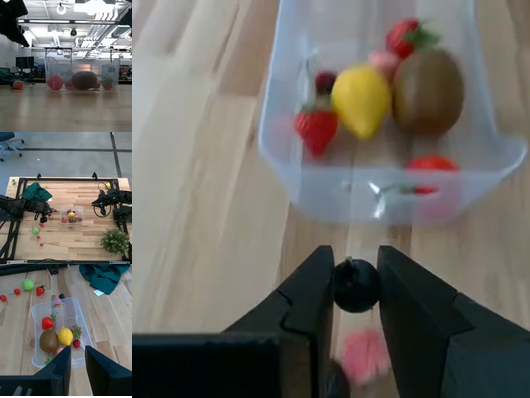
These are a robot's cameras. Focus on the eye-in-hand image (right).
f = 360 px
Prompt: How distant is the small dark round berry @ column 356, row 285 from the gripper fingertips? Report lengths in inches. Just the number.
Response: 0.5

